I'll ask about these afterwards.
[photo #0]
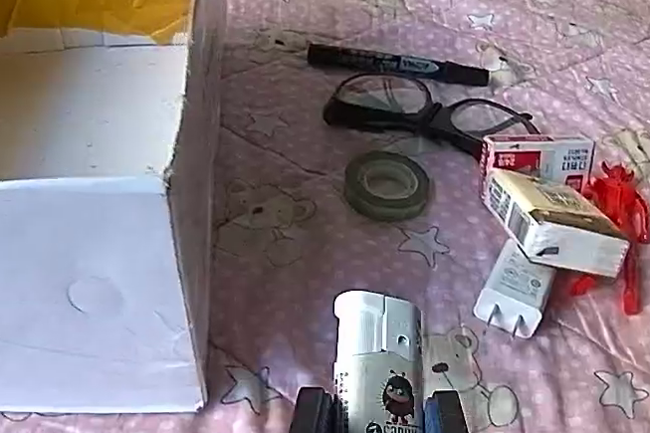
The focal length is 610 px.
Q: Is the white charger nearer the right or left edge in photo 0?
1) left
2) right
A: 2)
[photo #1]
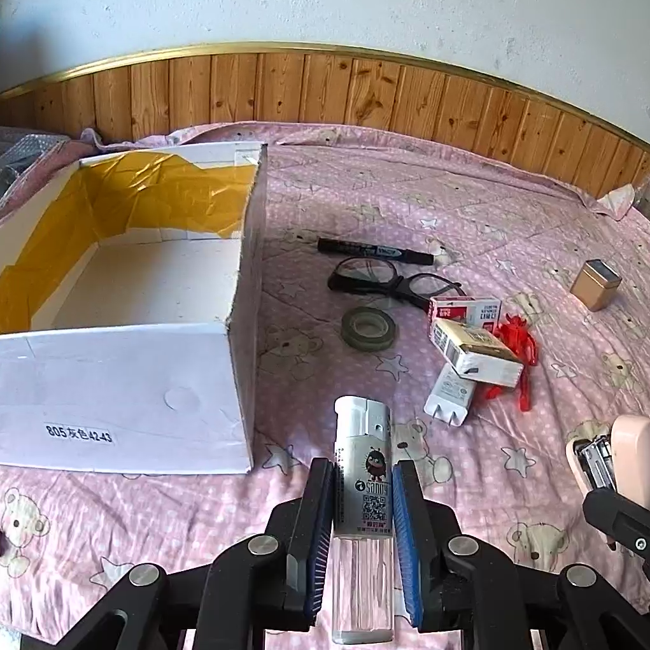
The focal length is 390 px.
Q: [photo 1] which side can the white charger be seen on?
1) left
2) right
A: 2)
